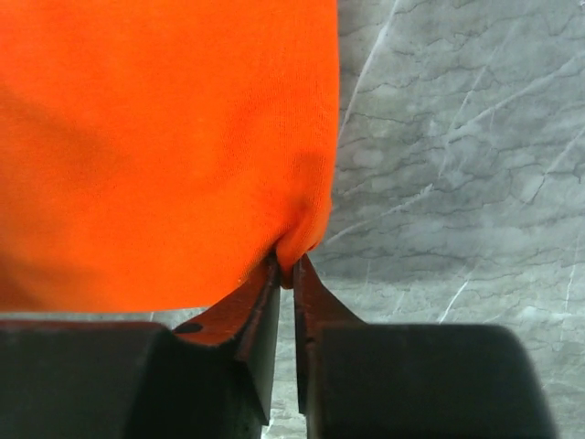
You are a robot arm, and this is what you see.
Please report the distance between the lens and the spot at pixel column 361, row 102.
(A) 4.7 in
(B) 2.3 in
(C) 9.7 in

(A)

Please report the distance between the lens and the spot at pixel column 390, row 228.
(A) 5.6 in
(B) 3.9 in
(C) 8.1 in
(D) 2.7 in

(A)

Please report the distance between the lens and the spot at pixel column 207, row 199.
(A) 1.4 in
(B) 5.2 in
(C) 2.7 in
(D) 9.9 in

(B)

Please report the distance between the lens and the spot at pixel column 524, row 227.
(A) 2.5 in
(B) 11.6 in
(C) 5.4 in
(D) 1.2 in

(C)

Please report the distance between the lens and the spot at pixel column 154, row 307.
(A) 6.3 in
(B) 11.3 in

(A)

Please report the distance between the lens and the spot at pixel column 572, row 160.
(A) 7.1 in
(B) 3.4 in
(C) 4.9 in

(C)

